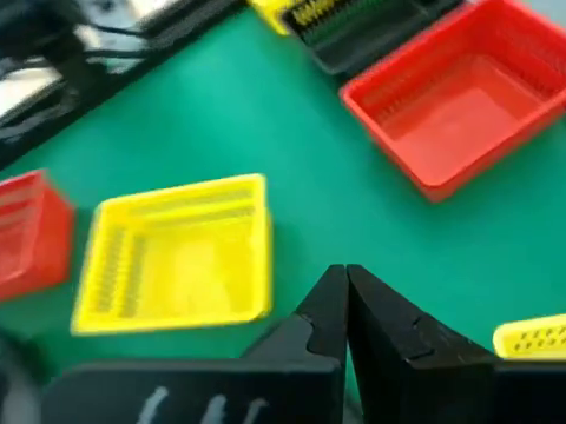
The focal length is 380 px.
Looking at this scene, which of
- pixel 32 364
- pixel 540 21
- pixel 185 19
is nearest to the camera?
pixel 540 21

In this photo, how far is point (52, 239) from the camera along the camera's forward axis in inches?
14.71

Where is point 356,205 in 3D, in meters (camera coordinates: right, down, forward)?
(0.062, -0.005, 0.315)

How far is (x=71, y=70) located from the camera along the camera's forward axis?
1.494 ft

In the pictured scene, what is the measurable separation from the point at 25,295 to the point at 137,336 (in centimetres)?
14.7

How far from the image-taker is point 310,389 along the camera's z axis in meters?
0.035

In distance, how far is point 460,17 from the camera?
28.3 cm

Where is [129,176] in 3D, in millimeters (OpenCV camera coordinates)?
(-163, -38, 417)

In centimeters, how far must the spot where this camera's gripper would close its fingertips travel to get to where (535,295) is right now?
20.7

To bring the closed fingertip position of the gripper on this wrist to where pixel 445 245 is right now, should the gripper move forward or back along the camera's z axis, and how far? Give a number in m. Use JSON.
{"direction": "forward", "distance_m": 0.169}

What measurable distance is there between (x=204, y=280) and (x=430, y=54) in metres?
0.265

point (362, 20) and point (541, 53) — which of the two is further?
point (362, 20)

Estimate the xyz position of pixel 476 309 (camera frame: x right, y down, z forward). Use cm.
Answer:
(13.3, 6.7, 25.3)

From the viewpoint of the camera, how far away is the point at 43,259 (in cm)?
35.6

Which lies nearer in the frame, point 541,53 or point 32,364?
point 541,53

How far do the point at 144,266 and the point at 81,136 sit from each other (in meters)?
0.215

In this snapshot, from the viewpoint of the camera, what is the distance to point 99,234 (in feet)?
1.057

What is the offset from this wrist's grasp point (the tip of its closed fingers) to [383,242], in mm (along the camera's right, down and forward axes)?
(61, 4, 186)

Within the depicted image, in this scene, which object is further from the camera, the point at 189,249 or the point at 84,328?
the point at 189,249

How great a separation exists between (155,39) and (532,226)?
0.457 metres

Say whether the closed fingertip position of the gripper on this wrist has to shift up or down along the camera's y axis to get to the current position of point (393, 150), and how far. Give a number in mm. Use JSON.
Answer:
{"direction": "up", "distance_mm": 61}

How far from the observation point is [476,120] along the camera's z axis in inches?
11.83

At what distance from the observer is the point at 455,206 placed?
0.286m

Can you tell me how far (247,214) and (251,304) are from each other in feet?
0.251

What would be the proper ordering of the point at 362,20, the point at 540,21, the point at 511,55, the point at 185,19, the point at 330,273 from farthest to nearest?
the point at 185,19
the point at 362,20
the point at 511,55
the point at 540,21
the point at 330,273

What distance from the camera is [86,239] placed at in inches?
15.75

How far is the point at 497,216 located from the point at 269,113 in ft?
0.756
